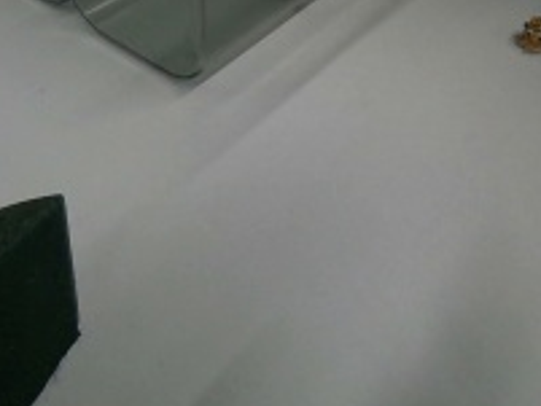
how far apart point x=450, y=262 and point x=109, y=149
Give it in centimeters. 10.3 cm
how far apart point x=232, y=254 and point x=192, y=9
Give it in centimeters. 6.8 cm
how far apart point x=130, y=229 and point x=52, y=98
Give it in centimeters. 5.7 cm
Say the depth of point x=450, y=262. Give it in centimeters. 15.7 cm
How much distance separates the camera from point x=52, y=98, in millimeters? 185 mm
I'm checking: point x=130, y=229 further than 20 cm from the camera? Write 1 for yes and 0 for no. 0
